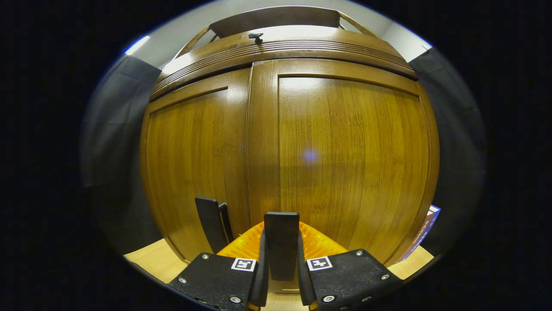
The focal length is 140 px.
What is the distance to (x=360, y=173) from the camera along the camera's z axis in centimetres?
12.9

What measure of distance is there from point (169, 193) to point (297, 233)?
23.2 cm

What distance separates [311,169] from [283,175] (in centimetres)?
3.0

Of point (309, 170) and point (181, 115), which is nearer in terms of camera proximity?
point (309, 170)

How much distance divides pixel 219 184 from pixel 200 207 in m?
0.04

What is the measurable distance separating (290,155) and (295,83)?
0.10m

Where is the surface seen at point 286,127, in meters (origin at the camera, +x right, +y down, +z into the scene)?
(0.010, -0.037, 0.141)

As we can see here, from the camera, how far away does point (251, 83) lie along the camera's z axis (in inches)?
5.68

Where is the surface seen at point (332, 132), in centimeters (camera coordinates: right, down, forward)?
(5.7, -3.1, 13.3)

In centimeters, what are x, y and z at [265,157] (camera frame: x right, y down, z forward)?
(-1.2, -0.2, 14.6)

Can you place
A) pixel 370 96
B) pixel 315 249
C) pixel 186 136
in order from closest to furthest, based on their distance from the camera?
1. pixel 315 249
2. pixel 370 96
3. pixel 186 136

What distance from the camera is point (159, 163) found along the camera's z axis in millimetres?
190

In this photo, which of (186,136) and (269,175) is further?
(186,136)

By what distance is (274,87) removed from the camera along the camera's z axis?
139mm

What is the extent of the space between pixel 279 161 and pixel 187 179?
148mm

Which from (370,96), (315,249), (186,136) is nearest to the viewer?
(315,249)

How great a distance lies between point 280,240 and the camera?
0.10 meters

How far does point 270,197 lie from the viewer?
14.6 centimetres

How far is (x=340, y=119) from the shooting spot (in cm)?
13.1

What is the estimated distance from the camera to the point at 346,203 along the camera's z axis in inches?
5.25

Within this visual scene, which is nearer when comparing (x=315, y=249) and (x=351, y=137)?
(x=315, y=249)

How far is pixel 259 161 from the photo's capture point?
0.15 m

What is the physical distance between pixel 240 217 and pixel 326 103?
0.610 ft
